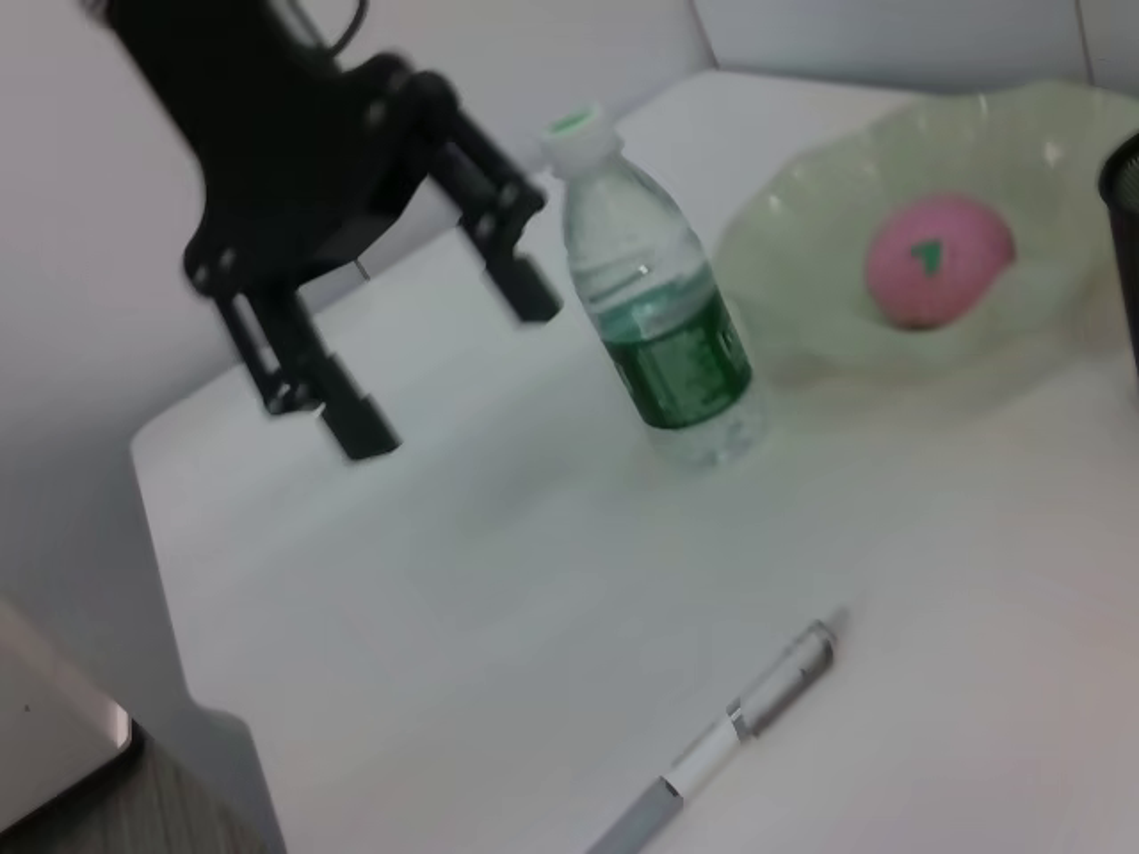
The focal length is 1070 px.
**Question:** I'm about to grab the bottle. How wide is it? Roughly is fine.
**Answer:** 0.06 metres

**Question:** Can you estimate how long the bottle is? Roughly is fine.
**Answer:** 0.18 metres

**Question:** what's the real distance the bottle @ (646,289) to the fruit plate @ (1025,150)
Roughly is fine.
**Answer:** 0.24 metres

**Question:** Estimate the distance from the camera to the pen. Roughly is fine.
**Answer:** 0.40 metres

